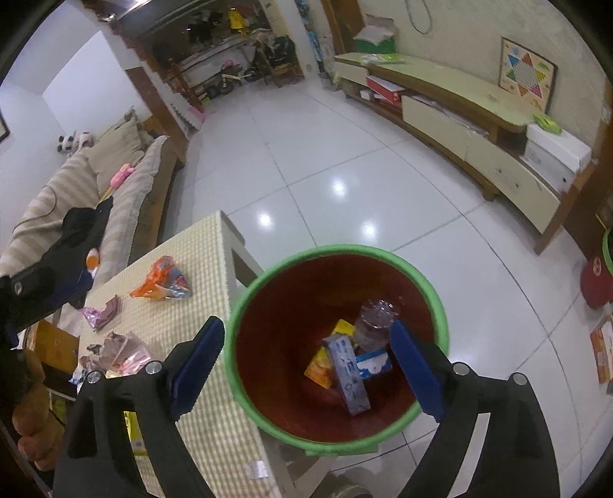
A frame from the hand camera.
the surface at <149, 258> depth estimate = 45.7 cm
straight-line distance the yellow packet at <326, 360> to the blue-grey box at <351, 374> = 6.7 cm
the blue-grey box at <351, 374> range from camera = 36.1 cm
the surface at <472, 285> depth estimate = 65.6 cm
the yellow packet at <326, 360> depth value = 41.6 cm
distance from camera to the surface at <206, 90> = 322.5 cm
